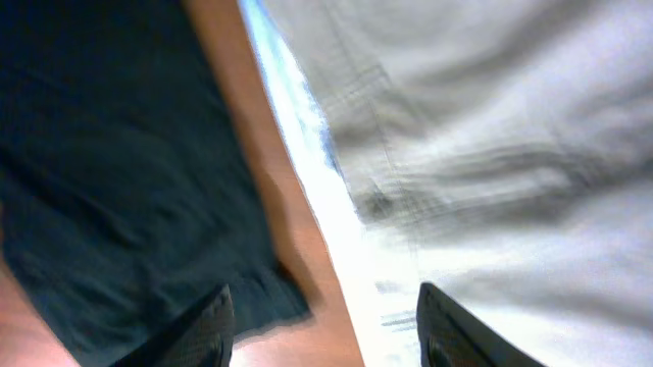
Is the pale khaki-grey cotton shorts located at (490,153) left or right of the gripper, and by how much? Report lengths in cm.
11.9 cm right

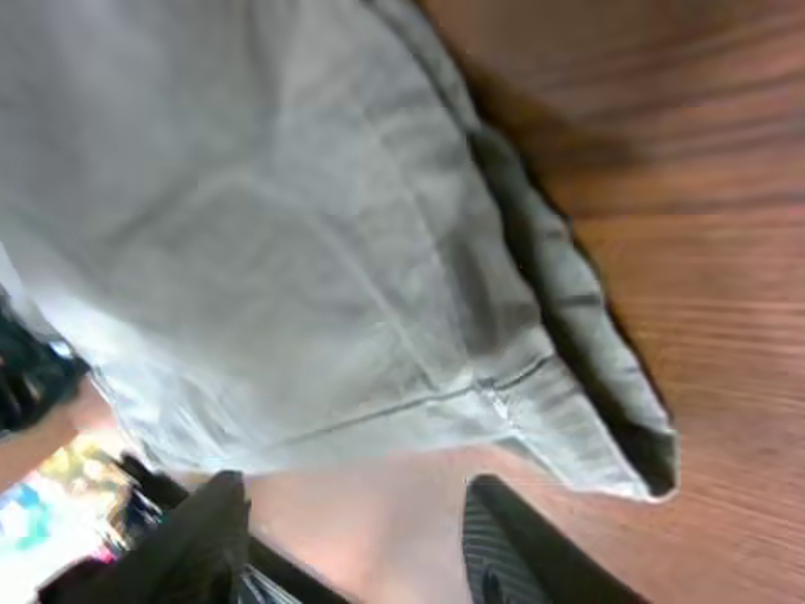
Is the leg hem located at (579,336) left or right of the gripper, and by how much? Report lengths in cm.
5.3 cm right

